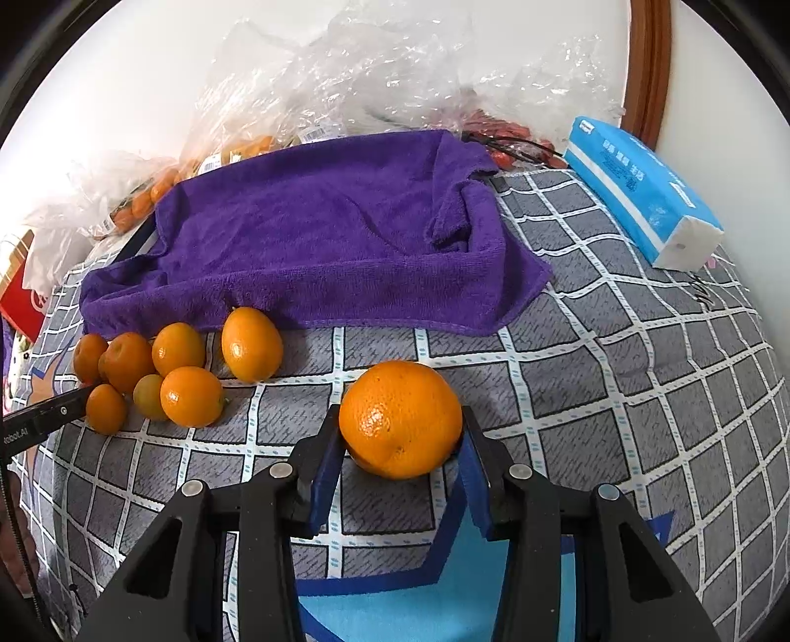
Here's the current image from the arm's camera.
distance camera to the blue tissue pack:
15 centimetres.
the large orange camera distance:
9 centimetres.
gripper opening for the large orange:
4 centimetres.
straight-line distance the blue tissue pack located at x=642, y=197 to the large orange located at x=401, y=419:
23 centimetres.
